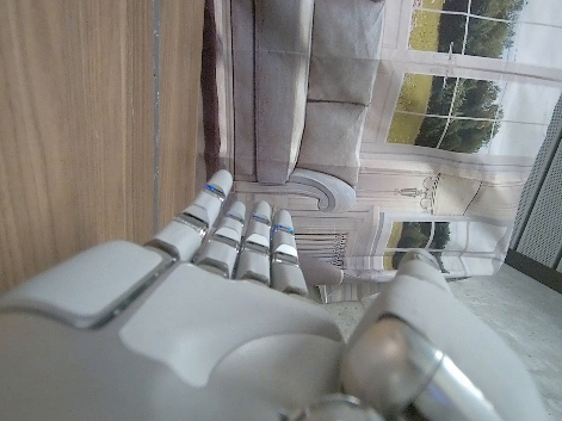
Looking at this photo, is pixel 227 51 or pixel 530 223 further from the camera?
pixel 530 223

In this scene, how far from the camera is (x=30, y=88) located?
17.4 cm

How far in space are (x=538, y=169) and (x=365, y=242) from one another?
46.08 inches

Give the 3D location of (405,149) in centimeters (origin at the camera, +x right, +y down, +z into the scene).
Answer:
(32.0, -14.3, 65.9)

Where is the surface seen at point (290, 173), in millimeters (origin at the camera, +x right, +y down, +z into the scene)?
(26, -83, 651)

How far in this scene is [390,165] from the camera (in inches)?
26.33

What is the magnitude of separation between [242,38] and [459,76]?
48.3 centimetres

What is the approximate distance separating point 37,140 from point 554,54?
3.031ft

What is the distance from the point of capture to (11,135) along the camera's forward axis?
6.46 inches

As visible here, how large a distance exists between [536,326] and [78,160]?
1.23 metres

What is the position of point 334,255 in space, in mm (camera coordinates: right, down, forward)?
(147, 114, 700)

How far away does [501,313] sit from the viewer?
853 millimetres

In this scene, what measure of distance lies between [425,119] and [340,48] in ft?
0.81

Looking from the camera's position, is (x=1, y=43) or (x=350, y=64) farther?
(x=350, y=64)

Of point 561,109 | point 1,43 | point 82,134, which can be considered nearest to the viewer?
point 1,43

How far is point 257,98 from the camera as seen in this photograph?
622mm

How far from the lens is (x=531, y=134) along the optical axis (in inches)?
24.51

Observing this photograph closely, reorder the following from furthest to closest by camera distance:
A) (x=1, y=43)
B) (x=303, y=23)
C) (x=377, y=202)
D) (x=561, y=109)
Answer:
1. (x=561, y=109)
2. (x=377, y=202)
3. (x=303, y=23)
4. (x=1, y=43)

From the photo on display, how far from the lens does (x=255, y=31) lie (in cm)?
57.9

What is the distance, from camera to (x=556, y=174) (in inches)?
43.91

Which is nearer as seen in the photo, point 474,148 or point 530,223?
point 474,148

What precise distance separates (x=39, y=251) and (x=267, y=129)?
0.51 metres

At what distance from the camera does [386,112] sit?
61.7cm
